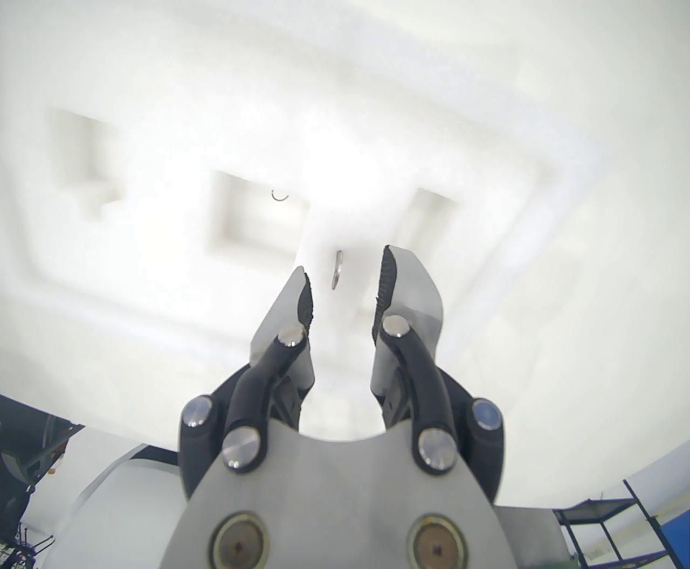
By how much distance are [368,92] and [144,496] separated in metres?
0.57

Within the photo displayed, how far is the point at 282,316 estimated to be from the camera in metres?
0.10

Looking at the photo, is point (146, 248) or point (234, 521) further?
point (146, 248)

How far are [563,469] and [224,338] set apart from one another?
46.1cm

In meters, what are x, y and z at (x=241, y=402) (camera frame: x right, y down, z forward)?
(-0.027, 0.034, 0.067)

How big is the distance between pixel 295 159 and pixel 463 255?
98 millimetres

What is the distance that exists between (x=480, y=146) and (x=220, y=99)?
0.365 feet

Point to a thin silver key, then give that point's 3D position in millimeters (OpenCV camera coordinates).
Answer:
(337, 269), at (-4, -3, 144)

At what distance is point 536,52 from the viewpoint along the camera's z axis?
0.11m

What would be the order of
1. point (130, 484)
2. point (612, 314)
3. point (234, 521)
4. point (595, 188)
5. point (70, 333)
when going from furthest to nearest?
1. point (130, 484)
2. point (70, 333)
3. point (612, 314)
4. point (595, 188)
5. point (234, 521)

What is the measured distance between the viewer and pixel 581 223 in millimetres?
155

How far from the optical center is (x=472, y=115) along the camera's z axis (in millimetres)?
101

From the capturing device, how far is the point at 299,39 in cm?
9.0

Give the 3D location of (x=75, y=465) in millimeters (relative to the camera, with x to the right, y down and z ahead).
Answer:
(-1983, 1408, 1672)

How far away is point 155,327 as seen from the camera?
0.547 ft

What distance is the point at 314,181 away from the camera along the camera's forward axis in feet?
0.40

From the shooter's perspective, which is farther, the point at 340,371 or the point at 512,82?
the point at 340,371

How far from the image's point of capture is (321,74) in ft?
0.32
